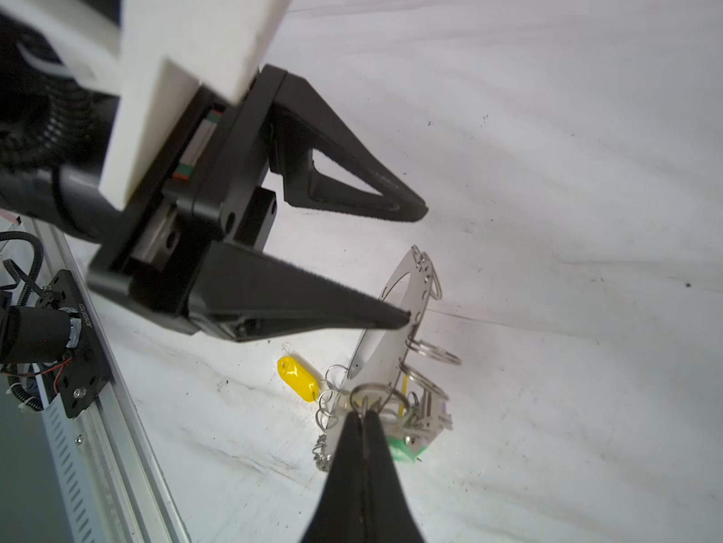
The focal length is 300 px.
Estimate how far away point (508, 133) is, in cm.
26.6
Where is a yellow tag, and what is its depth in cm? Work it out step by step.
Pixel: (296, 377)
Opposite edges: (279, 359), (317, 396)
Size in pixels = √((317 − 279)² + (396 − 359)²) = 53 px
Real size ≈ 4.7 cm
Depth = focal length × real size / size in pixels = 300 × 4.7 / 53 = 26.6 cm
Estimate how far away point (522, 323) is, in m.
0.226
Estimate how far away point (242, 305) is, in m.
0.095
